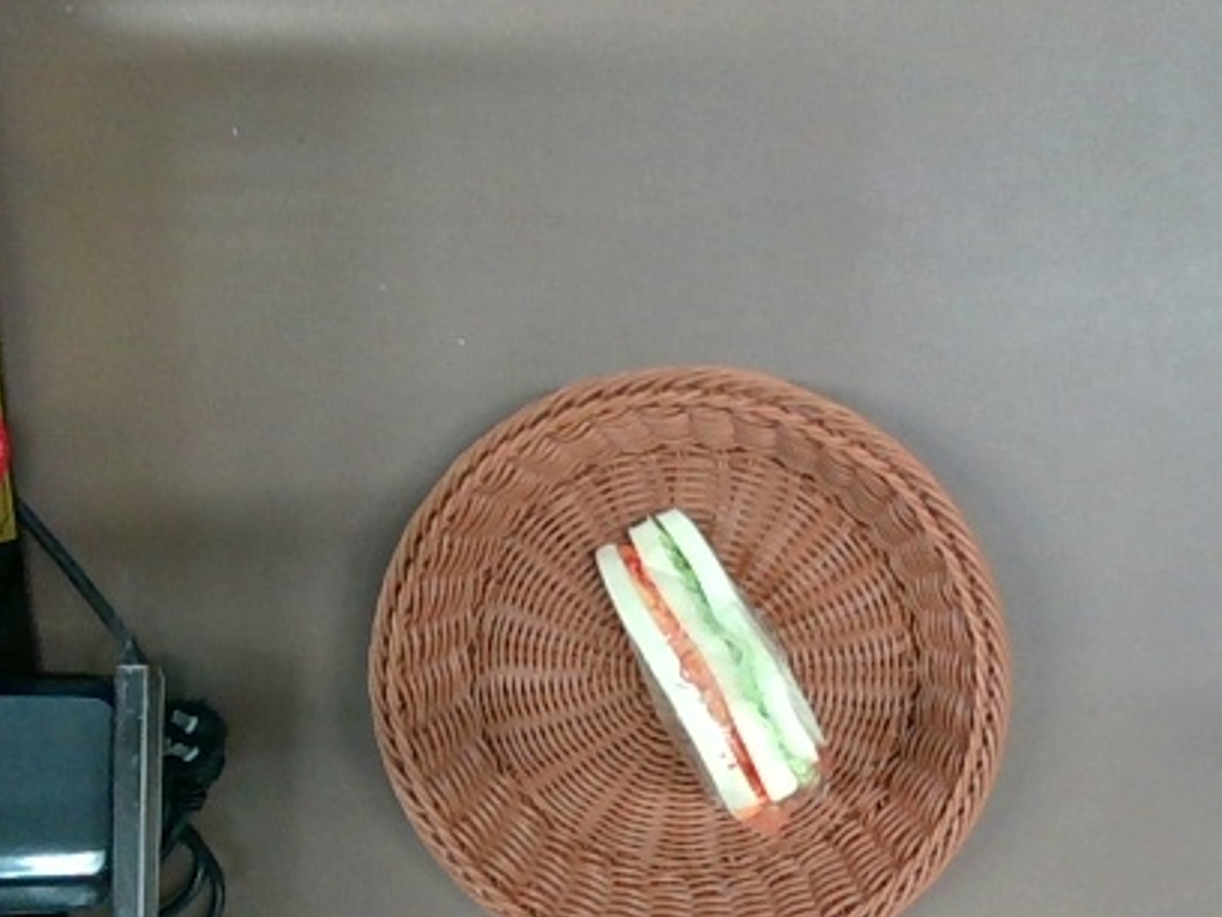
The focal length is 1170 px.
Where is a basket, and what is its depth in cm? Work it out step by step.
Position in the image: (486, 768)
Edges: (372, 716), (1005, 637)
Apparent span = sqrt((1005 - 372)^2 + (716 - 637)^2) = 638 px
Physical span: about 29.1 cm
Depth = focal length * physical span / apparent span = 1170 * 29.1 / 638 = 53.4 cm
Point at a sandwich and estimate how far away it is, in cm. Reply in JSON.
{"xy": [711, 663], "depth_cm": 48.9}
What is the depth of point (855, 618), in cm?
56.2
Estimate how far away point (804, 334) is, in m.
0.545
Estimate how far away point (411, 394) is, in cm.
55.7
